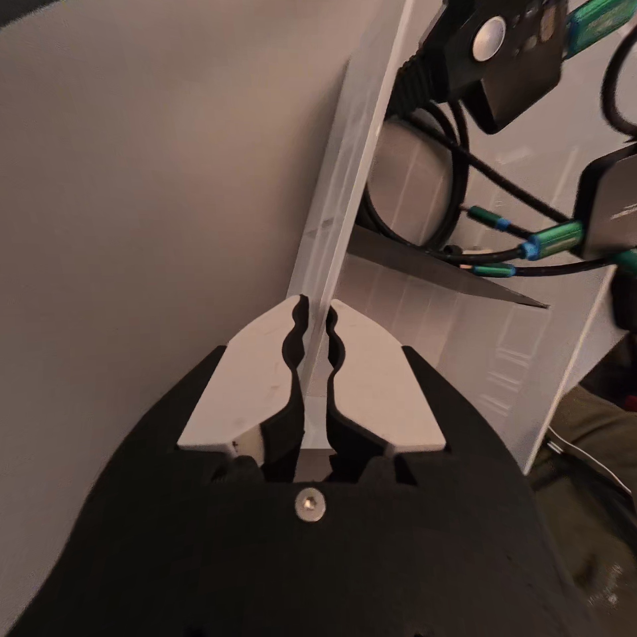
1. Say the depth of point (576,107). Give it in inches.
About 7.6 inches.
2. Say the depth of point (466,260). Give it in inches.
About 7.4 inches.
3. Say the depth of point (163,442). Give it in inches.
About 2.5 inches.
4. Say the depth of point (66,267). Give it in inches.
About 6.5 inches.
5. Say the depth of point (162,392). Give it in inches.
About 7.9 inches.
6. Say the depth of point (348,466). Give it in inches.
About 10.4 inches.
